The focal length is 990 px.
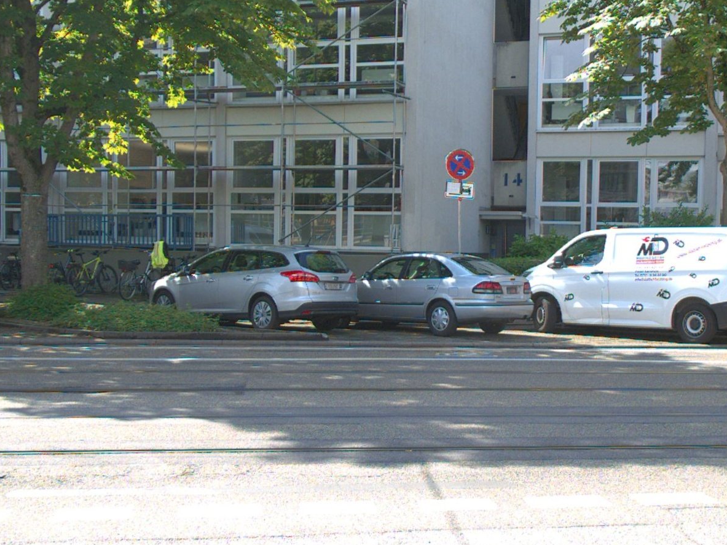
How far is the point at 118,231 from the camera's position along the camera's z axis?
95.0 ft

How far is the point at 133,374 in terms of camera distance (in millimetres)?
11448

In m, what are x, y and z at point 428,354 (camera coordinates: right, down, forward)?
(0.96, 1.14, 14.45)

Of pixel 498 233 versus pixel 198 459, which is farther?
pixel 498 233

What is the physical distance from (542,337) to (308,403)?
9055mm

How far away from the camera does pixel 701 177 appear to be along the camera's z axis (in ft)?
97.3

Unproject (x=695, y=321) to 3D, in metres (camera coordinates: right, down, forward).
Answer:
(5.68, 0.80, 16.68)

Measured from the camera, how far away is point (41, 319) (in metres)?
17.9

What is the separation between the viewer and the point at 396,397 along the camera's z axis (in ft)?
32.0

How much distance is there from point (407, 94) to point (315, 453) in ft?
63.1

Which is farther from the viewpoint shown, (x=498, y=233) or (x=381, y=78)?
(x=498, y=233)

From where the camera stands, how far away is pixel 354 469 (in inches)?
271

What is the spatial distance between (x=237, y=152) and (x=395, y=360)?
52.5 feet

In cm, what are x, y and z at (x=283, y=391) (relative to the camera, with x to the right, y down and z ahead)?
(-83, 118, 1037)

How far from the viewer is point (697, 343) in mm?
16482

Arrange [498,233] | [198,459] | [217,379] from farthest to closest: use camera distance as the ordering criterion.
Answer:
[498,233], [217,379], [198,459]

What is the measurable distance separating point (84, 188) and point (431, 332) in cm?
1492

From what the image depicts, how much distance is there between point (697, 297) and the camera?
16878mm

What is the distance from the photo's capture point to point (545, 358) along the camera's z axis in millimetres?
13625

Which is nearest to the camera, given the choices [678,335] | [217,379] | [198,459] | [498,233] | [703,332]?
[198,459]

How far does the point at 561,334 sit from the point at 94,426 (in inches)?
453

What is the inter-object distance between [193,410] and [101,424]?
2.90ft

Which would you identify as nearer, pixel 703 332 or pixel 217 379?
pixel 217 379
